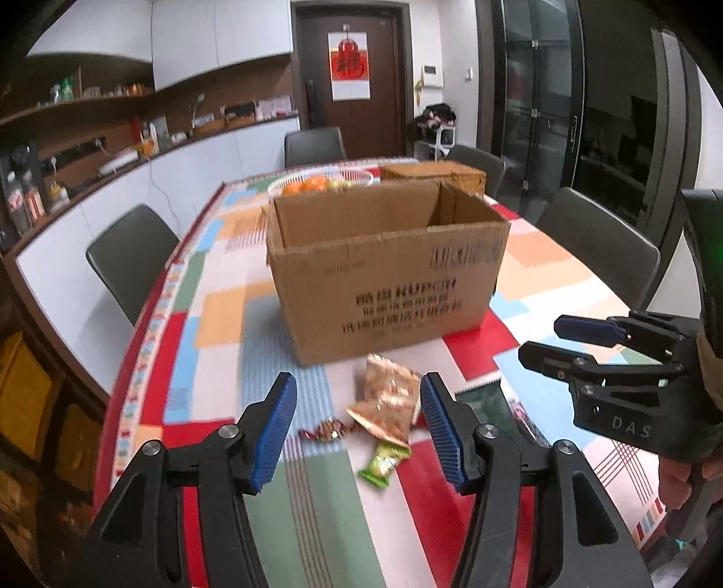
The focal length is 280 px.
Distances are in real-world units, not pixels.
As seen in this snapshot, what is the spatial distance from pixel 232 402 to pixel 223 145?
1.963 meters

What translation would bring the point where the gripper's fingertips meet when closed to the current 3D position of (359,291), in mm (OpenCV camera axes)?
(2, -49, 117)

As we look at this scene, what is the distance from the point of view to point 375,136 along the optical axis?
2.201 m

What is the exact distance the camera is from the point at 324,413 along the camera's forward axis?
26.4cm

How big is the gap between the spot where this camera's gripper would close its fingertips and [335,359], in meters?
0.179

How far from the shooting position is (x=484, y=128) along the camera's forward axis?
1.538 meters

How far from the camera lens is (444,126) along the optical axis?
1.806 meters

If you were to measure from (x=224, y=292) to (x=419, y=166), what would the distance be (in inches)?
21.61

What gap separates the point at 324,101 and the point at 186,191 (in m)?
1.347

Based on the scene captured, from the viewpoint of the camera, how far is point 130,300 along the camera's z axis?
59.7 centimetres

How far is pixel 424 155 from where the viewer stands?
2108 millimetres

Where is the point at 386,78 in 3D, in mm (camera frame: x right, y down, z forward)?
(248, -2029, 1827)

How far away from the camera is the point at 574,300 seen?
0.367 m

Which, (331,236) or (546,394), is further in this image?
(331,236)

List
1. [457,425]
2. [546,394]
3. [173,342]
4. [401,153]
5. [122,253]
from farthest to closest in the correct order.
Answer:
[401,153] > [122,253] > [173,342] > [546,394] > [457,425]

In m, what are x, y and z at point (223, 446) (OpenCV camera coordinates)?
(-0.039, 0.041, 0.067)

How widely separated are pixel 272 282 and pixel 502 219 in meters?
0.350

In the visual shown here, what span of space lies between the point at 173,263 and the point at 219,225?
0.196m

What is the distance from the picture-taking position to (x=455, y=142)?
6.309ft

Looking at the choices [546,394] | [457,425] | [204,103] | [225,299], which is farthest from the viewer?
[204,103]

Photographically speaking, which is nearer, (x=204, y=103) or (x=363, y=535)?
(x=363, y=535)

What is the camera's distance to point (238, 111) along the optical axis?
158.0 cm

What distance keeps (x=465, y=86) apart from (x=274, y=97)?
1478 mm

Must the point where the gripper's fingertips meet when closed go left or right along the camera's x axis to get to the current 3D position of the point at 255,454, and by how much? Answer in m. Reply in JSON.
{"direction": "left", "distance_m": 0.029}

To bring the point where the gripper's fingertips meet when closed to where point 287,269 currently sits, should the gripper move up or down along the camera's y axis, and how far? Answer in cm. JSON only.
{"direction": "up", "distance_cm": 6.5}

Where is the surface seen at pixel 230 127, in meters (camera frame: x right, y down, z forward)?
(-0.906, -1.274, 1.513)

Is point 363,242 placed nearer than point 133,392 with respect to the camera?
Yes
